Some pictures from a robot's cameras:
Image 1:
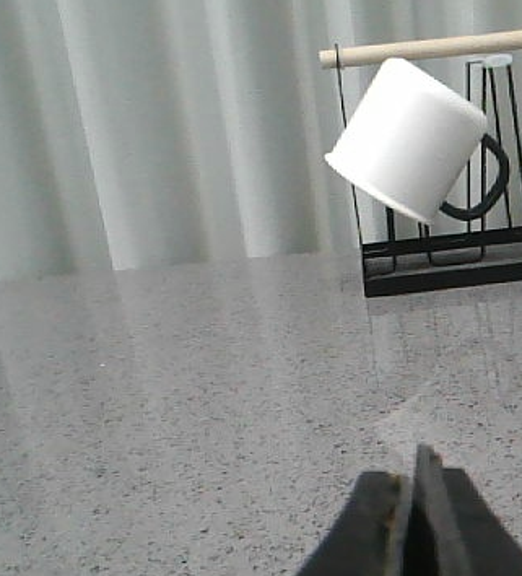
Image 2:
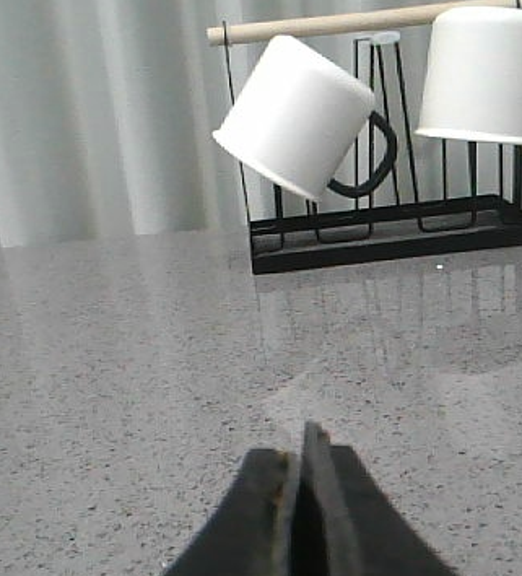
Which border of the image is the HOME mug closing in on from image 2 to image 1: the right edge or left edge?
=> right edge
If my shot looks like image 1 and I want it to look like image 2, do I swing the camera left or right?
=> right
